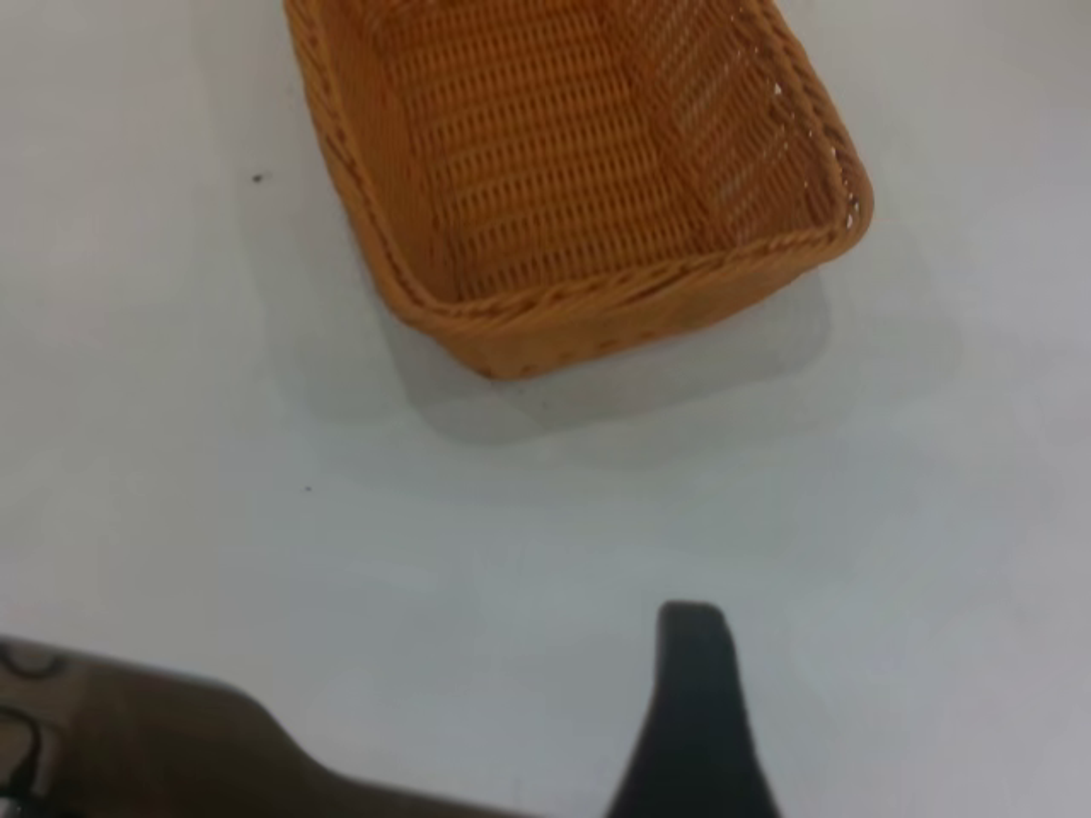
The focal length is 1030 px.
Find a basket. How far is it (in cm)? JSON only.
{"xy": [577, 179], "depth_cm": 52.3}
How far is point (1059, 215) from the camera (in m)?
0.53
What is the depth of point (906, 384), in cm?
48.6
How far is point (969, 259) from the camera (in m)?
0.52
